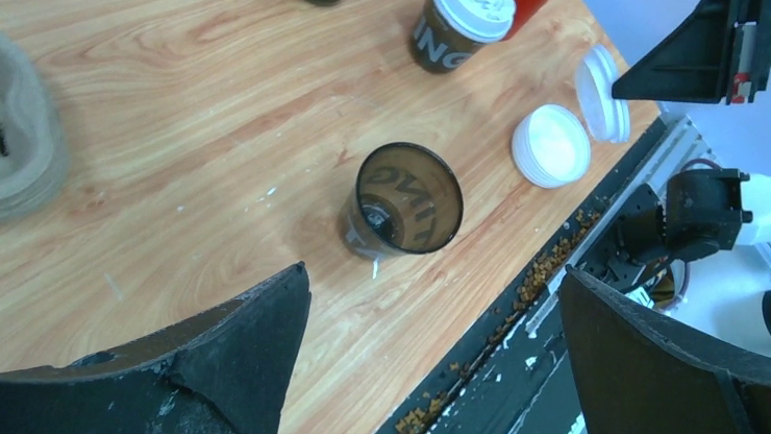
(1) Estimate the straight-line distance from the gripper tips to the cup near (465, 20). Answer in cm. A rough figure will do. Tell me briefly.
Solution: The cup near (465, 20) lies roughly 34 cm from the fingertips.
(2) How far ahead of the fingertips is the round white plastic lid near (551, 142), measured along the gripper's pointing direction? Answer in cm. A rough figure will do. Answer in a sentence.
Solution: Only counting the approach direction, the round white plastic lid near (551, 142) is forward of the fingertip plane by 31 cm.
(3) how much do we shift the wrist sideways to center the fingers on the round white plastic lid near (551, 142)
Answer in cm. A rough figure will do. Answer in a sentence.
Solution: The horizontal offset in the image from the tool tip to the round white plastic lid near (551, 142) is 13 cm to the right.
